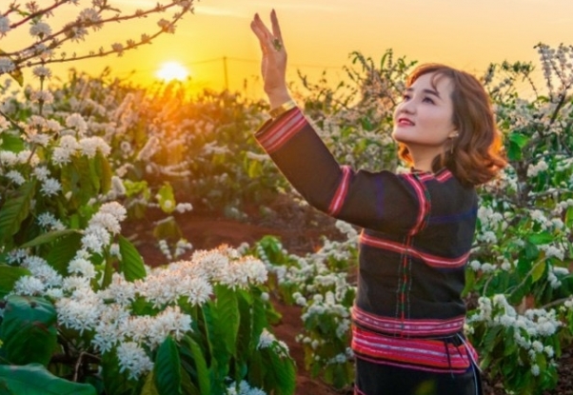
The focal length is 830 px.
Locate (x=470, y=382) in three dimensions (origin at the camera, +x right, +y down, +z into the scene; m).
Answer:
(0.52, 0.52, 2.44)

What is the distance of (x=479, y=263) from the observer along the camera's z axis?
18.7 feet

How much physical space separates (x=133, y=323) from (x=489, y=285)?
3863mm

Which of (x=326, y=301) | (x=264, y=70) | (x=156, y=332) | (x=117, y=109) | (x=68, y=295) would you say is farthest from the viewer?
(x=117, y=109)

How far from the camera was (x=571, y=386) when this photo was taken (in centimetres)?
582

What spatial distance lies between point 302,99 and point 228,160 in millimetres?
1434

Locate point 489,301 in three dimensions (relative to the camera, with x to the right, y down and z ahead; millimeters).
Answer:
(1112, 567, 4698)

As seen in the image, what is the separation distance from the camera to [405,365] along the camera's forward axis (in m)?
2.36

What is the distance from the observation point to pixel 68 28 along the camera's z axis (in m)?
2.36

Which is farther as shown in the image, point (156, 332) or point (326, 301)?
point (326, 301)

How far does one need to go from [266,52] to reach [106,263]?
29.0 inches

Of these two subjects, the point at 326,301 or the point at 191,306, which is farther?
the point at 326,301

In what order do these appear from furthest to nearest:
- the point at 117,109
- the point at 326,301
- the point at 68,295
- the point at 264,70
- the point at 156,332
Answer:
the point at 117,109, the point at 326,301, the point at 264,70, the point at 68,295, the point at 156,332

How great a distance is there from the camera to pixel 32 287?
1.80m

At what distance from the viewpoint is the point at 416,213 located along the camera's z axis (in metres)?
2.29

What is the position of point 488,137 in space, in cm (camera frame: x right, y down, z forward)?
(62, -19, 260)

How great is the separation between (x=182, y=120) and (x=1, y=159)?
9.85 meters

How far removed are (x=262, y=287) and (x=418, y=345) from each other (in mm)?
514

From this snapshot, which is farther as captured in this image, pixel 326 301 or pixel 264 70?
pixel 326 301

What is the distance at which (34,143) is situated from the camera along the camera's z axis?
2.70 m

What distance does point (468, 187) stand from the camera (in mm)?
2516

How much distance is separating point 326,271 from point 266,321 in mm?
3982

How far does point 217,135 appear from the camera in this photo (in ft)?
40.5
